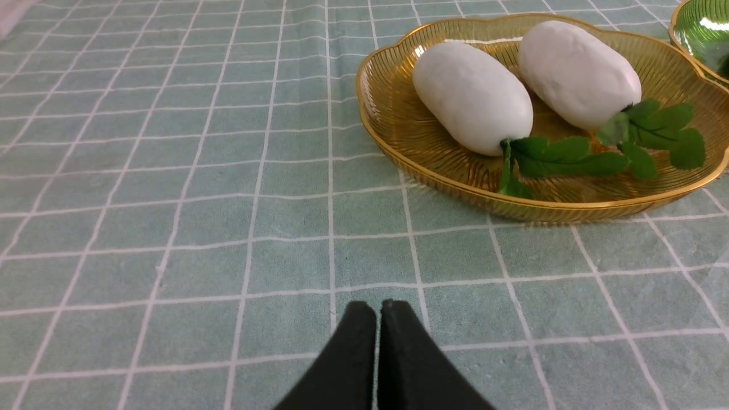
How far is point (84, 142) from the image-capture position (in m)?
0.386

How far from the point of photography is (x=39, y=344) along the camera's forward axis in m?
0.255

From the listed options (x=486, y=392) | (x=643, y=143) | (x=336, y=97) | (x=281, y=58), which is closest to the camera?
(x=486, y=392)

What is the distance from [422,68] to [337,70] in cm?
10.5

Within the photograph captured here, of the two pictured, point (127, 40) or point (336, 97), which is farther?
point (127, 40)

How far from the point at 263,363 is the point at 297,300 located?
0.126 feet

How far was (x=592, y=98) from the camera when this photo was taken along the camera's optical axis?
0.339 metres

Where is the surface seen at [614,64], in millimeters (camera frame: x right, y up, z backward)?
(161, 96, -337)

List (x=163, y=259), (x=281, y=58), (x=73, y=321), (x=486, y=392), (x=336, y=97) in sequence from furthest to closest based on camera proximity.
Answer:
(x=281, y=58), (x=336, y=97), (x=163, y=259), (x=73, y=321), (x=486, y=392)

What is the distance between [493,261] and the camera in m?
0.287

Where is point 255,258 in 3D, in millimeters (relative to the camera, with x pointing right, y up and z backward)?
(-64, -27, -293)

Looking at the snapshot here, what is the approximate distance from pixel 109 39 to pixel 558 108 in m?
0.437

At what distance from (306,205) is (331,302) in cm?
8.0

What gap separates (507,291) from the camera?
0.271 m

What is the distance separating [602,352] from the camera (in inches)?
9.58

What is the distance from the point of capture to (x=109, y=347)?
9.94 inches

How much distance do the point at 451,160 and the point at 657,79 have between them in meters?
0.174

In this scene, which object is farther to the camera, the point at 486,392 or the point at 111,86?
the point at 111,86

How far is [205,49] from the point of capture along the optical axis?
49.8 centimetres

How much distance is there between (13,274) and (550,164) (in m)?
0.321

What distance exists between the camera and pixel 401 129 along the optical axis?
382 millimetres

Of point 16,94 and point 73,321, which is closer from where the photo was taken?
point 73,321

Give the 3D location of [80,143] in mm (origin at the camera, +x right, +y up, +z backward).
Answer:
(-214, 51, -386)
